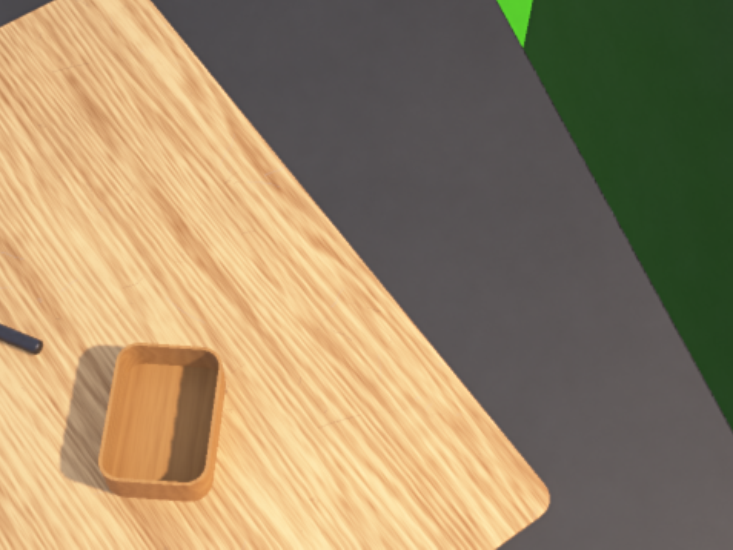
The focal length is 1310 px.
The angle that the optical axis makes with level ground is 61°.
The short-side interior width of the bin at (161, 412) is 6 centimetres.
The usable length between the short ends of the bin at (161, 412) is 8 centimetres.
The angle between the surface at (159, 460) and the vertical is 90°.
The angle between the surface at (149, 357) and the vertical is 2°.
